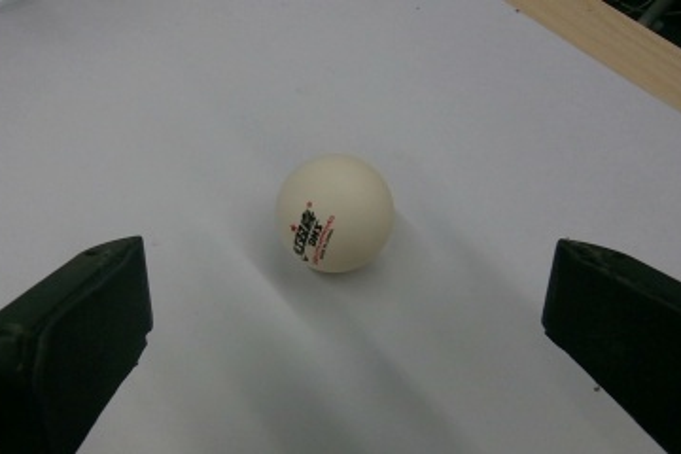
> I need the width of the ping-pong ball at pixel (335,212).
About 37 millimeters.
